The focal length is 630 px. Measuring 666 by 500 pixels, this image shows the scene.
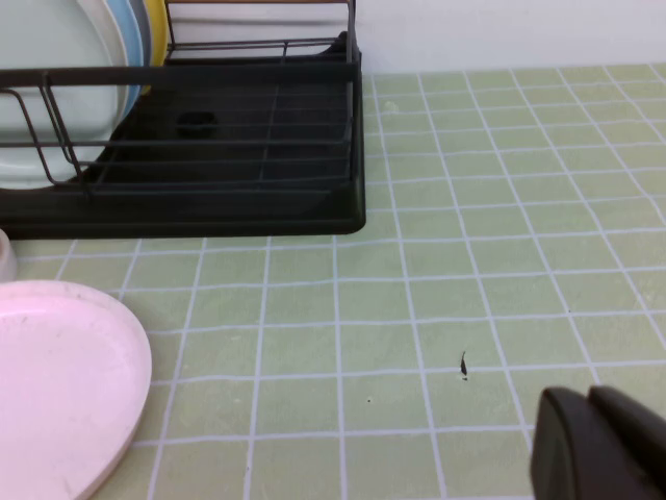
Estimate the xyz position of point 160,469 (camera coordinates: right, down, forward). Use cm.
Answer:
(-8.4, 10.1, 31.3)

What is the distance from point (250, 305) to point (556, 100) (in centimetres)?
35.6

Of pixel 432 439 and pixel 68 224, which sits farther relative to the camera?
pixel 68 224

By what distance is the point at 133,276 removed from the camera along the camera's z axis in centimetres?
40.9

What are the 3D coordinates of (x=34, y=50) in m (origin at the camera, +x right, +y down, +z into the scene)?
(-0.205, -0.148, 0.440)

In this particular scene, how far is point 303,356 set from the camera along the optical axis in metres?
0.362

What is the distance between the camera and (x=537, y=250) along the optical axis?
16.82 inches

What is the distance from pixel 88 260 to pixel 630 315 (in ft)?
1.129

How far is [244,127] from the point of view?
1.750ft

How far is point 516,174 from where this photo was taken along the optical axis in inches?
19.32

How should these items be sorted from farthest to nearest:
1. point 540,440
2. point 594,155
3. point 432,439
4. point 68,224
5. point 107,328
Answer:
point 594,155
point 68,224
point 107,328
point 432,439
point 540,440

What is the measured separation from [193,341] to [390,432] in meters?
0.127

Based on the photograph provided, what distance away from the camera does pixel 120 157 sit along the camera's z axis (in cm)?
48.0

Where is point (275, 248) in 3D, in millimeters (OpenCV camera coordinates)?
(-38, -10, 428)

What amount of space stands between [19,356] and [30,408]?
3.9 centimetres

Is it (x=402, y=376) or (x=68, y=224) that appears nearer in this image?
(x=402, y=376)

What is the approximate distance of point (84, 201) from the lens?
449 millimetres

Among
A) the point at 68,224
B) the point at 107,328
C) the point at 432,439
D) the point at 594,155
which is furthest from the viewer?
the point at 594,155

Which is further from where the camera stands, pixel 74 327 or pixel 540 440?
pixel 74 327

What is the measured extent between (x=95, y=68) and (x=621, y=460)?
1.201 ft

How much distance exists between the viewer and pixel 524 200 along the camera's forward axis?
0.467m

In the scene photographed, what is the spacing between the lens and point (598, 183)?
48.1 cm

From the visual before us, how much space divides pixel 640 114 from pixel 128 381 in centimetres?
47.6
